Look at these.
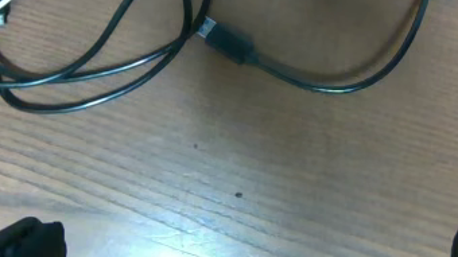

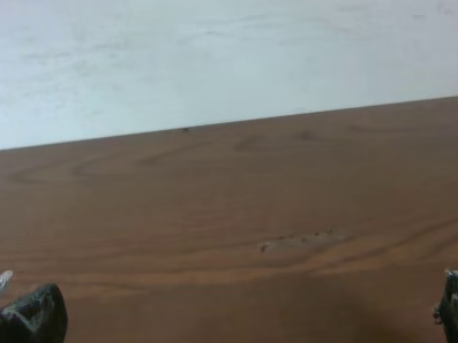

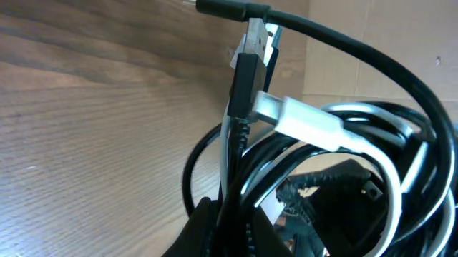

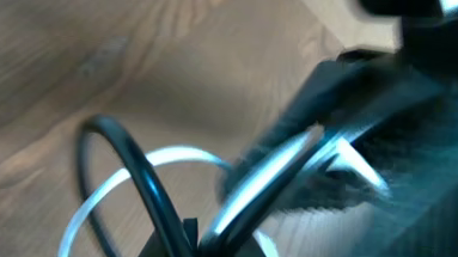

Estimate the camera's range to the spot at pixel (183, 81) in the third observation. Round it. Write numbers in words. Twenty-eight centimetres
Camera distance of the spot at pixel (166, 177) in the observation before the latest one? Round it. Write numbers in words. Twenty-seven centimetres
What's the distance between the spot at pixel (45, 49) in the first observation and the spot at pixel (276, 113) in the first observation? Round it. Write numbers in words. Fifteen centimetres
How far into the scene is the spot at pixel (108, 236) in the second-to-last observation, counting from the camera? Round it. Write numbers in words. Twenty-one centimetres
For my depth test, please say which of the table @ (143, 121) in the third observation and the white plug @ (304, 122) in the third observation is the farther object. The table
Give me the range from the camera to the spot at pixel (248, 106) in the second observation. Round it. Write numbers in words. Fifty-nine centimetres
